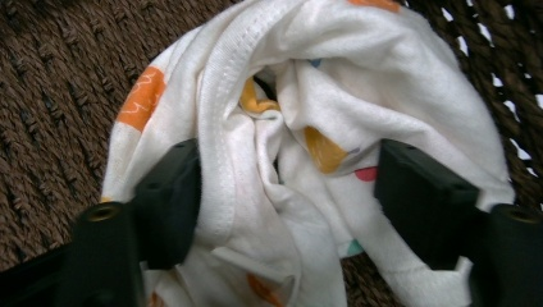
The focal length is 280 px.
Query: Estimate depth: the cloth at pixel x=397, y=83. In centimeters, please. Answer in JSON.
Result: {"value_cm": 8.4}
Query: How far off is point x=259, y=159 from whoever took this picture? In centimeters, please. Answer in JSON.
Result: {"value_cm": 9.2}
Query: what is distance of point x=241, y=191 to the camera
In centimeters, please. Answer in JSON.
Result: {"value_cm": 8.7}
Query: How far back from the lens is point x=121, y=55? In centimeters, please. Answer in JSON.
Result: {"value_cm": 12.3}
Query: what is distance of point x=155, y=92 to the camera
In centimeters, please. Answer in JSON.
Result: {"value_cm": 9.5}
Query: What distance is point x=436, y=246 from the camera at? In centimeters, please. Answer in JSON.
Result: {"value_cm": 6.9}
